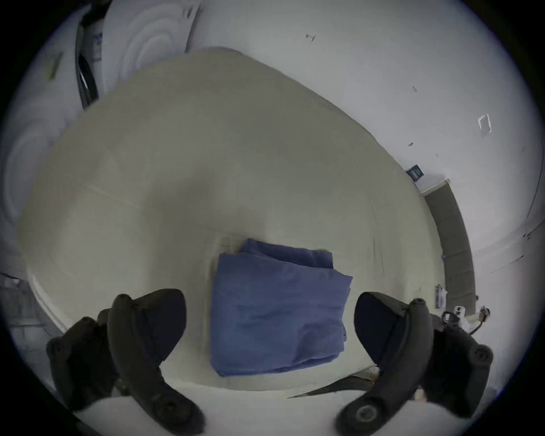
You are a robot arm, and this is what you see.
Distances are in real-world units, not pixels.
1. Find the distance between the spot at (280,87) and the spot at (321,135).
About 306 millimetres apart.
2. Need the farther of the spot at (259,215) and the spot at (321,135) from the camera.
The spot at (321,135) is deeper.
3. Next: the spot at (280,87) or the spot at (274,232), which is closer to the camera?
Pretty sure it's the spot at (274,232).
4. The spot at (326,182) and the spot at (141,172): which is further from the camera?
That's the spot at (326,182).
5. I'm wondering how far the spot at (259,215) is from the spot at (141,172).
~208 millimetres
